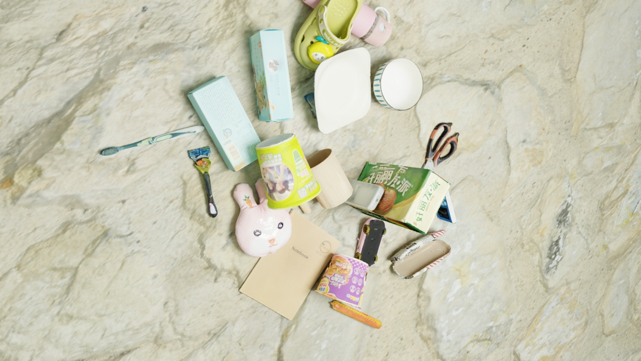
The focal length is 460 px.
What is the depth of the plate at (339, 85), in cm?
97.7
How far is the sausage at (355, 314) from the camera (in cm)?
109.2
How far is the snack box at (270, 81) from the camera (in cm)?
91.0
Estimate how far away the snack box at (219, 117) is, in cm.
89.5
